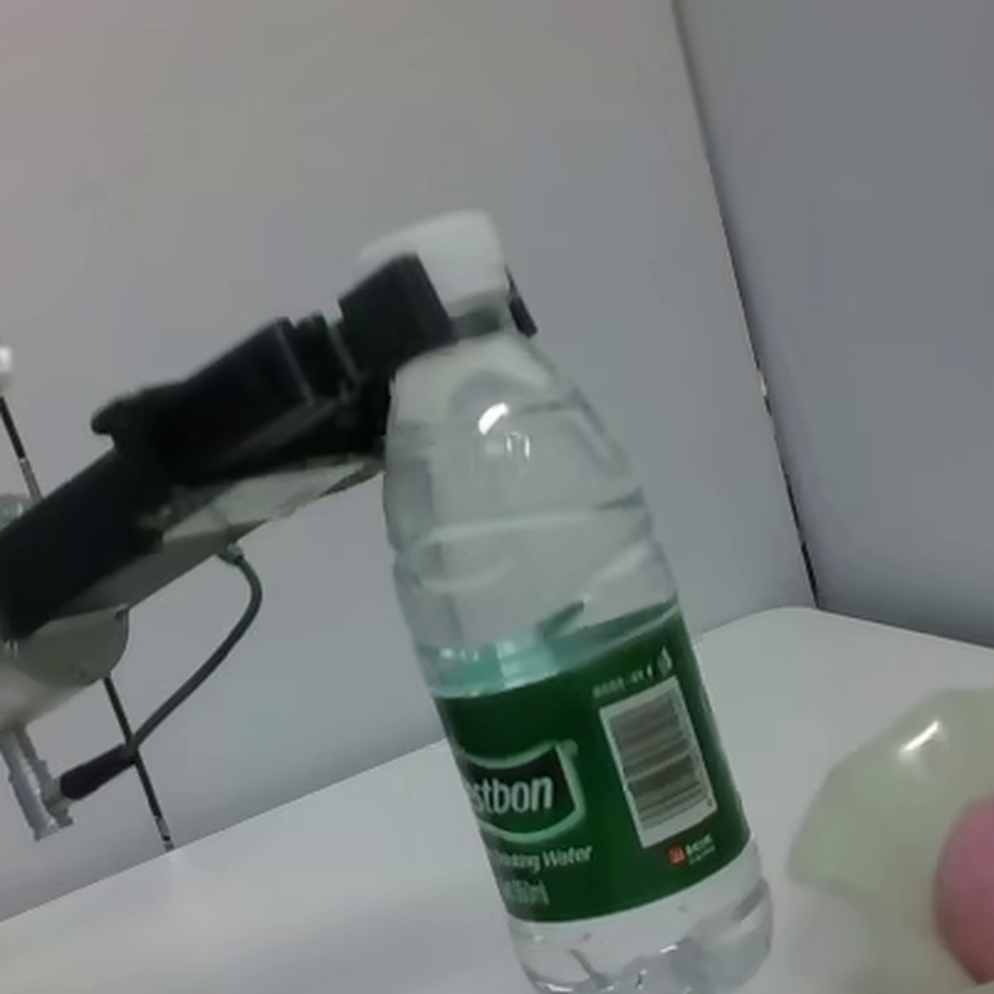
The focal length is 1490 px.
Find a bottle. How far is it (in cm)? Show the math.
Pixel: (532, 579)
Opposite edges: (420, 662), (671, 579)
Apparent size = √((671 − 420)² + (662 − 579)²) = 264 px
True size ≈ 6.0 cm
Distance from the camera = focal length × true size / apparent size = 1490 × 6.0 / 264 = 33.9 cm
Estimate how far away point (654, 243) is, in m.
0.84
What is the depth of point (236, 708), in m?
0.79
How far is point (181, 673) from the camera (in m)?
0.78
